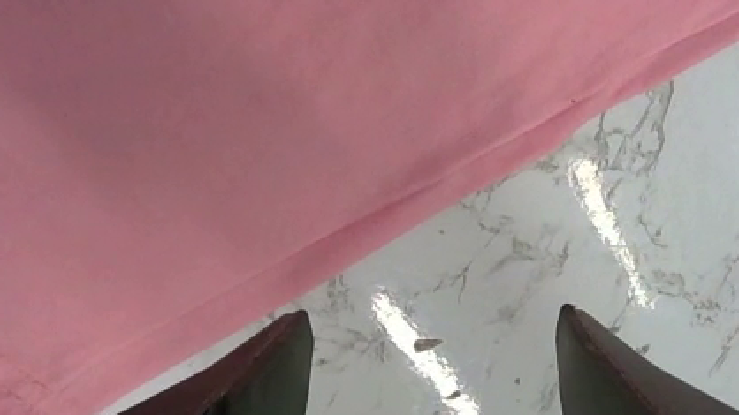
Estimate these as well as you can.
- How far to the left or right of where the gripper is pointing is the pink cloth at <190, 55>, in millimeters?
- left: 58 millimeters
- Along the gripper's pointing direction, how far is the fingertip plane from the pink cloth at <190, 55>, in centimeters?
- 5.9 centimeters
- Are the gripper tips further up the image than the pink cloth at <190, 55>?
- no
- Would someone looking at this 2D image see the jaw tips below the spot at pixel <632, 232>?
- yes
